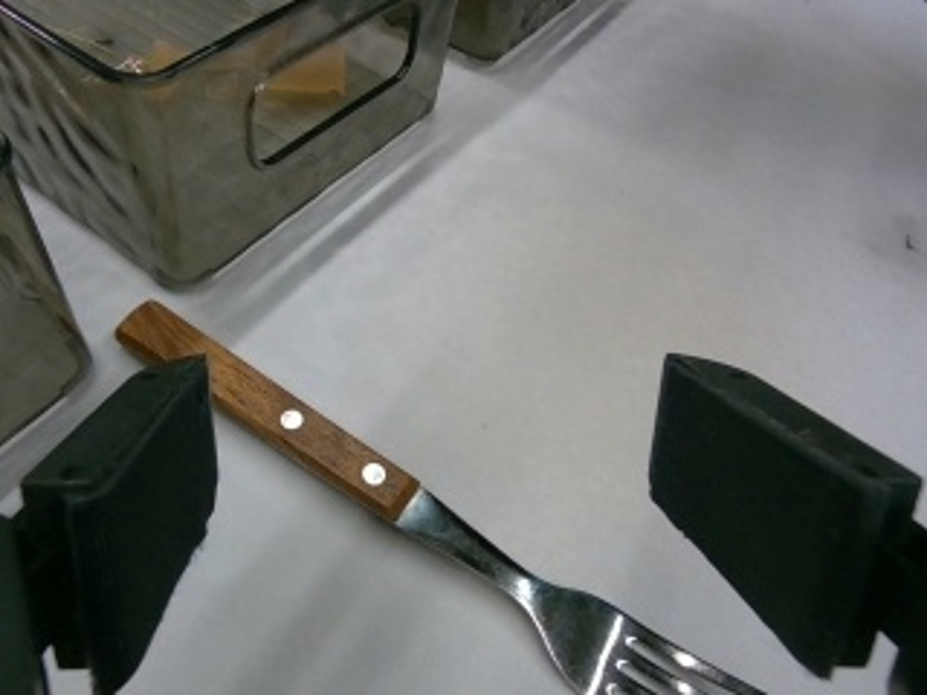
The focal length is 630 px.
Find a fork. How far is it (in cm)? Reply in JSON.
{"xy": [612, 658], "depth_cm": 15.1}
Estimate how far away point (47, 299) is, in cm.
15.1
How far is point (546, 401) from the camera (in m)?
0.196
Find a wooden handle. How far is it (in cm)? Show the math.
Pixel: (157, 337)
Edge pixels: (252, 430), (280, 389)
Size in the image = √((280 - 252)² + (430 - 389)²) = 50 px
True size ≈ 1.3 cm
Distance from the camera = focal length × true size / size in the image = 630 × 1.3 / 50 = 16.4 cm
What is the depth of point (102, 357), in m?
0.186
